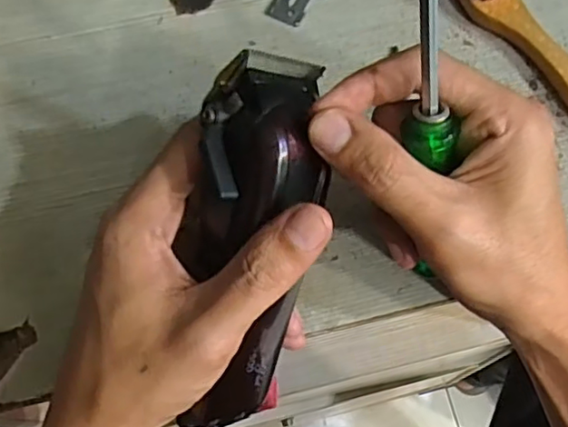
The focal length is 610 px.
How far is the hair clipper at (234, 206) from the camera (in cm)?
25.9
